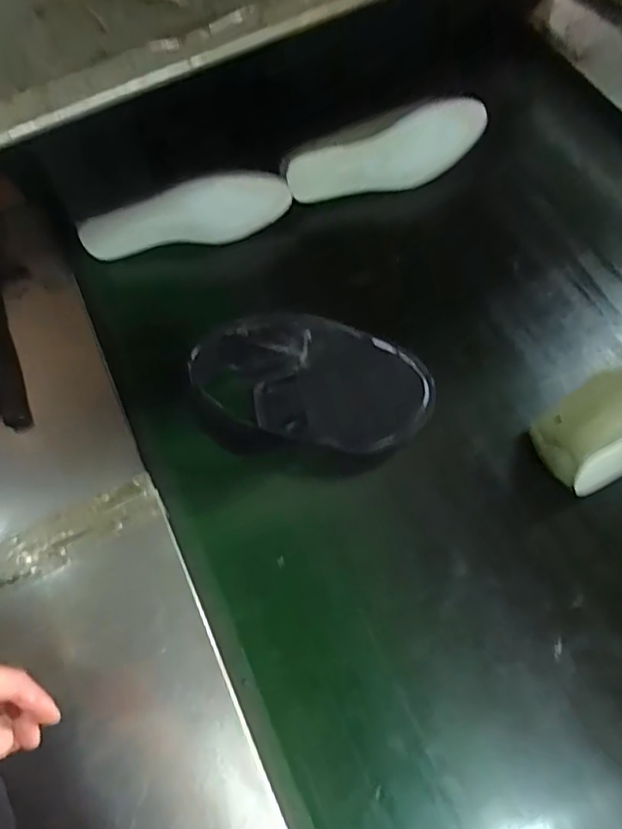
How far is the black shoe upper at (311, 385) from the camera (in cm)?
62.9
